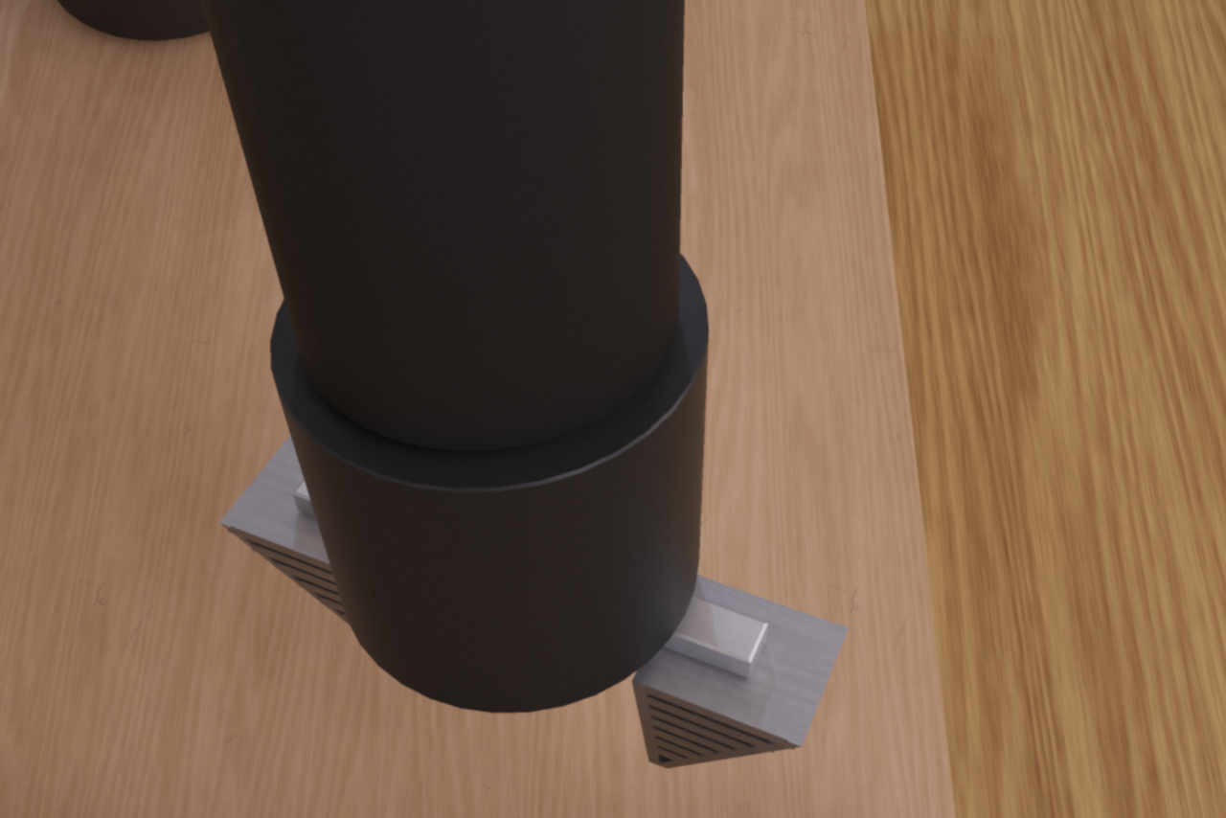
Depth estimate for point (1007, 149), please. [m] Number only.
1.451
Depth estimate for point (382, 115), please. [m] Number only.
0.145
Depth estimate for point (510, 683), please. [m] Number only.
0.222
